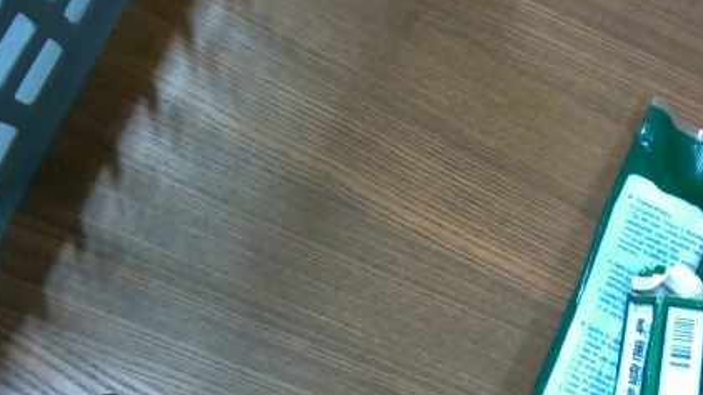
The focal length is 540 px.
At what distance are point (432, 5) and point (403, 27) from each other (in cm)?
1.9

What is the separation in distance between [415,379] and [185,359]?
4.32 inches

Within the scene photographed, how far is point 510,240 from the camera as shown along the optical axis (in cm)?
26.6

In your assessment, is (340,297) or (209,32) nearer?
(340,297)

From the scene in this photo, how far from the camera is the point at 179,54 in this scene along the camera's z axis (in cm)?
28.4

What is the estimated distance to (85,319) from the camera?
10.49 inches

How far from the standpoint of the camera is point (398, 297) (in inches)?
10.37

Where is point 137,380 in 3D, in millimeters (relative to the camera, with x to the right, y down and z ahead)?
(-99, 86, 262)

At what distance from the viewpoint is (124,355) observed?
0.263 metres

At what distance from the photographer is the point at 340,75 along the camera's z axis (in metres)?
0.280

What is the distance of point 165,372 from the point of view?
0.262 metres

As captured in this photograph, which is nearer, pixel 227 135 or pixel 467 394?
pixel 467 394

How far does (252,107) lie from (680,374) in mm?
235

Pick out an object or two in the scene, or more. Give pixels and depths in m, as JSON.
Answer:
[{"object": "barcode strip", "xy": [687, 340], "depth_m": 0.217}]

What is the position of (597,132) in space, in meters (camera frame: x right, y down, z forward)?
(0.129, -0.034, 0.273)

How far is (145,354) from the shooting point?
263 millimetres

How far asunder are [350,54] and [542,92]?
0.331 ft

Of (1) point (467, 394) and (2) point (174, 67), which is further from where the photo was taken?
(2) point (174, 67)
